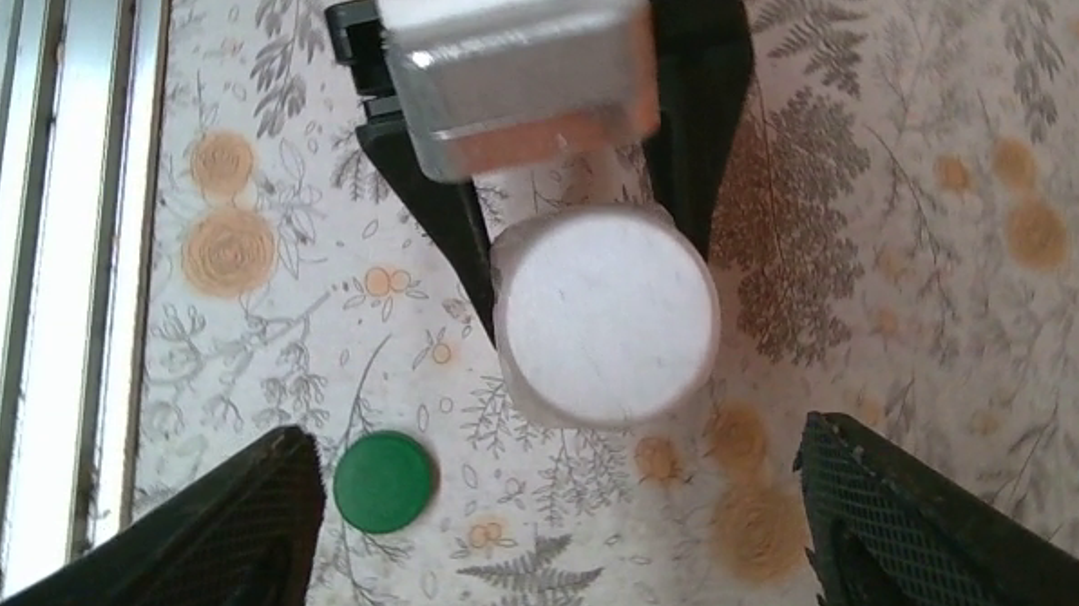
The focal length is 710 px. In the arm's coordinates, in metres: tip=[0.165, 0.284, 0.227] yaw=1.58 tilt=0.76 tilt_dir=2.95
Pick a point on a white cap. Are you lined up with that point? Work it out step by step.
White cap: pixel (611, 313)
Where the gripper would land, going straight down: (466, 424)
Offset right in the image: about 0.012 m
Offset up in the image: about 0.021 m
Image right, in the arm's axes = (cos(yaw), sin(yaw)) = (cos(1.58), sin(1.58)) = (-0.009, 1.000)
Image up, in the arm's axes = (-sin(yaw), cos(yaw)) = (-1.000, -0.009)
Move = offset right * image right + offset up * image up = 0.012 * (-0.009, 1.000) + 0.021 * (-1.000, -0.009) = (-0.021, 0.012) m
Target = tip + move = (0.165, 0.284) + (-0.021, 0.012) = (0.144, 0.296) m
Distance to move = sqrt((-0.021)^2 + 0.012^2) = 0.024 m
Lined up (within 0.02 m)? 0.024 >= 0.02, so no
